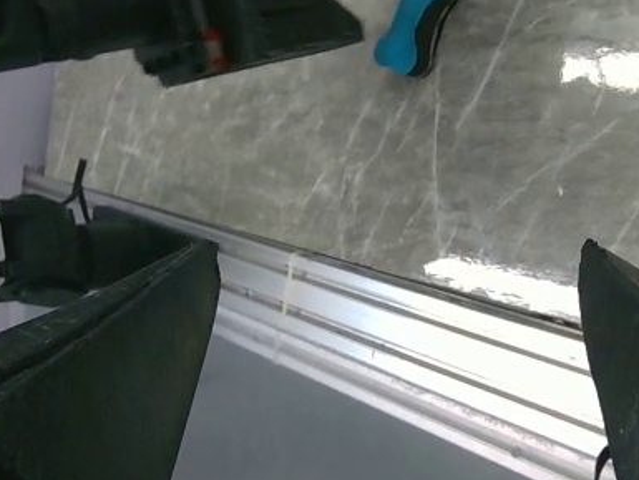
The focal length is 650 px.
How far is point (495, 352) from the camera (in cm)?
40.2
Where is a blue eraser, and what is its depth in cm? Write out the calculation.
Position in the image: (407, 48)
Endpoints: (395, 12), (440, 29)
Apparent size = sqrt((440 - 395)^2 + (29 - 12)^2) = 48 px
Real size ≈ 3.2 cm
Depth = focal length * real size / apparent size = 650 * 3.2 / 48 = 43.3 cm
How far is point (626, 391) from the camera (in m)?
0.117
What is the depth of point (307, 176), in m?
0.513
